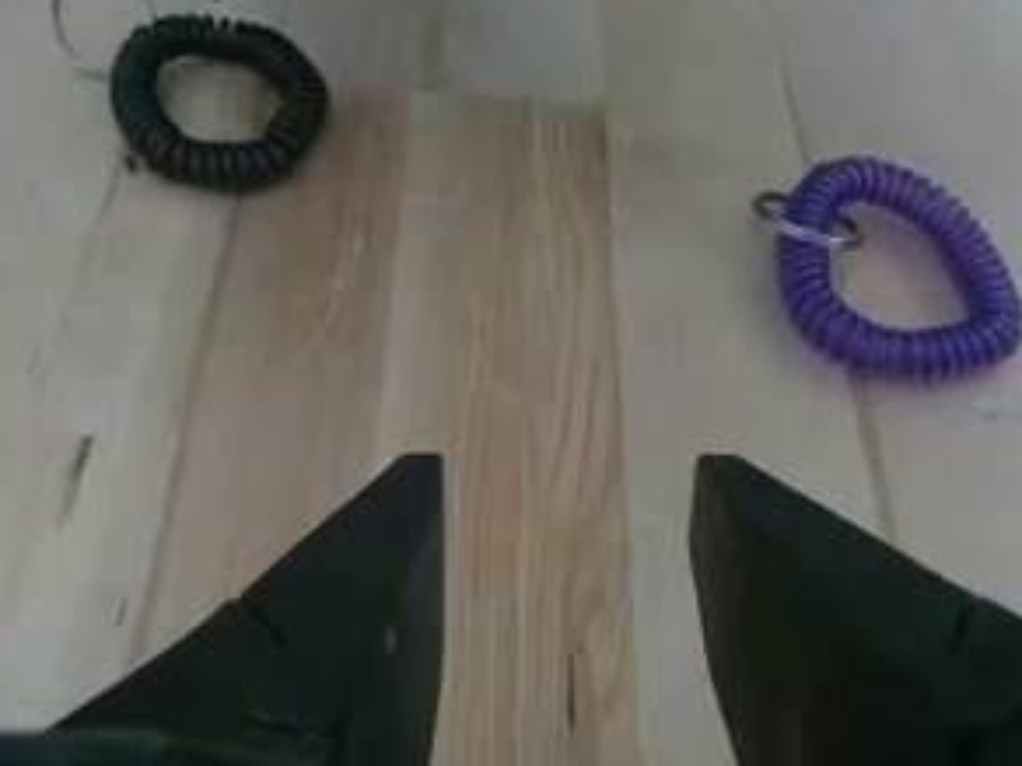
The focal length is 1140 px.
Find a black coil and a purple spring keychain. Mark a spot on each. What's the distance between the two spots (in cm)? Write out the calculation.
Black coil: pixel (243, 166), depth ≈ 23.3 cm
Purple spring keychain: pixel (950, 351), depth ≈ 21.2 cm
Difference across the image ≈ 14.1 cm
Depth difference = 23.3 − 21.2 = 2.1 cm
Straight-line distance = √(difference across the image² + depth difference²) = √(14.1² + 2.1²) = 14.3 cm
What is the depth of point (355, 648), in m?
0.07
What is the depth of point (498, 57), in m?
0.27
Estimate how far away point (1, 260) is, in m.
0.22
